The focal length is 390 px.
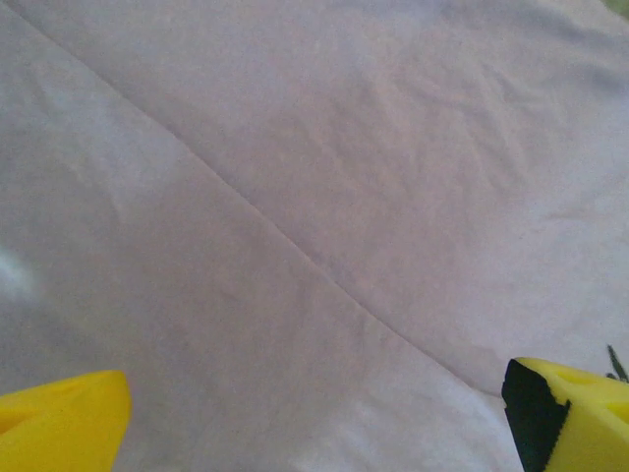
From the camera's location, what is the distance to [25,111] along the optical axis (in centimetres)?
13.3

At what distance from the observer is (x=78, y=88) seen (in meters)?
0.139

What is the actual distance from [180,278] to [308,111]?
0.089 metres

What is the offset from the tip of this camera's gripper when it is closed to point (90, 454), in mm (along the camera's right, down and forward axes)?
(-47, 11, -14)

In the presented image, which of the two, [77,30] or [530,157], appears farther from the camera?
[530,157]

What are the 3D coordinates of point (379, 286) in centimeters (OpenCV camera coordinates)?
(3.2, 2.3, 17.6)

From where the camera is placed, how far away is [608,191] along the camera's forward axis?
23.4 cm

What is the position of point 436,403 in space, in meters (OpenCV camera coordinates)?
(0.060, 0.079, 0.181)

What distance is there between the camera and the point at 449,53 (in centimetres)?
19.9

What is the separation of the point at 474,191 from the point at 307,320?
10.9cm

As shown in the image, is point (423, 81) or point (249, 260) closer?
point (249, 260)

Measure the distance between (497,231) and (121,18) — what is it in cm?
19.6

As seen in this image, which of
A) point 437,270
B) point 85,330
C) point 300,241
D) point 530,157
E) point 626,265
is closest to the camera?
point 85,330

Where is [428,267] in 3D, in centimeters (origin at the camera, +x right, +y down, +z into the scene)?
(5.7, 1.5, 18.5)

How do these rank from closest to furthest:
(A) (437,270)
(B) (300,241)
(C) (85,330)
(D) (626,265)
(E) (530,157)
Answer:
1. (C) (85,330)
2. (B) (300,241)
3. (A) (437,270)
4. (E) (530,157)
5. (D) (626,265)

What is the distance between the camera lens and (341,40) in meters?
0.178

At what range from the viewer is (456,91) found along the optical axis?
198 mm

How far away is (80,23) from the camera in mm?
141

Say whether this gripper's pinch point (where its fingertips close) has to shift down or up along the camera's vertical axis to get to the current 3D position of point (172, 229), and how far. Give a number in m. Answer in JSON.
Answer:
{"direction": "up", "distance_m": 0.038}

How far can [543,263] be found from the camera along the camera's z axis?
0.211 meters

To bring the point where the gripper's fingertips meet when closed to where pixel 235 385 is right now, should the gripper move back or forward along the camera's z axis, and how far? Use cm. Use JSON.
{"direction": "forward", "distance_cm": 5.7}

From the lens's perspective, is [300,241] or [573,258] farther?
[573,258]

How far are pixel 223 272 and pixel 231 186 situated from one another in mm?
35

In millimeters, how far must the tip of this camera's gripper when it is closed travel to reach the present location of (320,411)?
79

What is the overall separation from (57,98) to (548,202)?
24.0 cm

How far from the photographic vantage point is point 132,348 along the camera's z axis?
140mm

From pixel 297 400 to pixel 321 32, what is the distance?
161 mm
